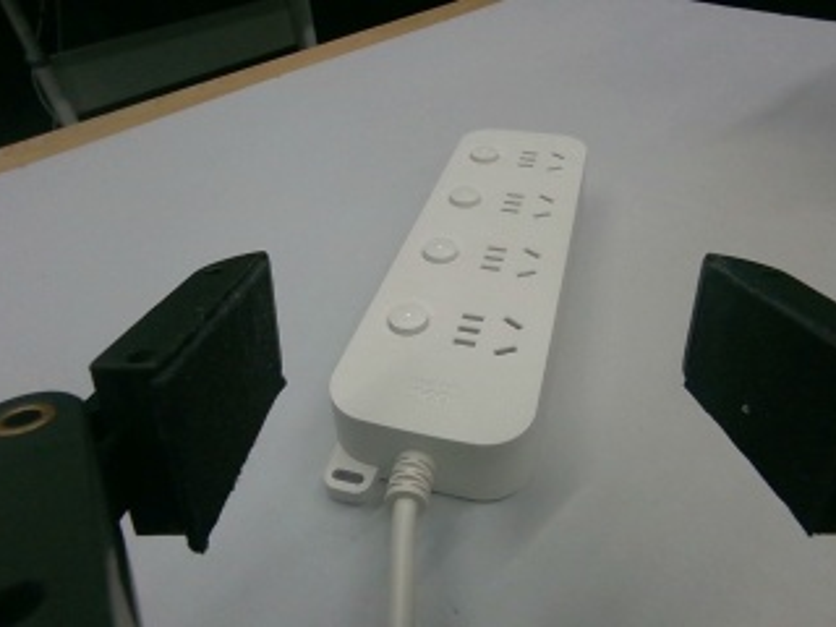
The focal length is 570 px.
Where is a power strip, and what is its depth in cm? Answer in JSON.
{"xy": [437, 377], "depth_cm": 18.9}
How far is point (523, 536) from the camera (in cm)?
17.6
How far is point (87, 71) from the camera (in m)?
1.428
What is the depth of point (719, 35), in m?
0.509
